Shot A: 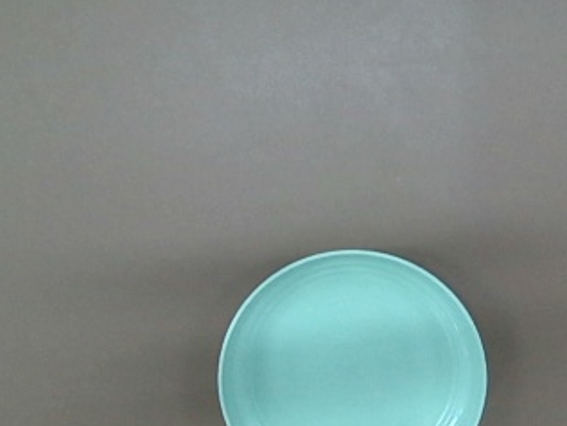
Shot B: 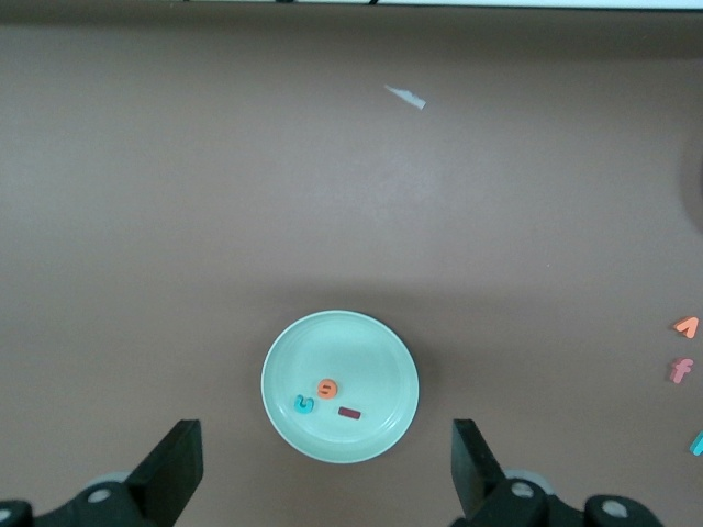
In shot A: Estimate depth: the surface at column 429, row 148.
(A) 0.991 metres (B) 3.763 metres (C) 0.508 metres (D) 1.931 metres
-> C
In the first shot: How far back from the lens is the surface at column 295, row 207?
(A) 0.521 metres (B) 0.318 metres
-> A
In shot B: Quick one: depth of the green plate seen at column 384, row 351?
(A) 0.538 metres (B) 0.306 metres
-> A
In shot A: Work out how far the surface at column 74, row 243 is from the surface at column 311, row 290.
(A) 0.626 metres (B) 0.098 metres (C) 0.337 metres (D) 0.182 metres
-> D
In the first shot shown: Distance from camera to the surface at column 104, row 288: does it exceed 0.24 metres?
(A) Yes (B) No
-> A
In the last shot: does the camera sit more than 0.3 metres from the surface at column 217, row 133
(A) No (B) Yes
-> B
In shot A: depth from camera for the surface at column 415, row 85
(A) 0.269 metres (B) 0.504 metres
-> B
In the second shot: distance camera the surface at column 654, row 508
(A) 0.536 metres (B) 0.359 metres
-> A
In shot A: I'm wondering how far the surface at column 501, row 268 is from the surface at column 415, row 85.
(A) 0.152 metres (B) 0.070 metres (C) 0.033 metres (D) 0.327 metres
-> A
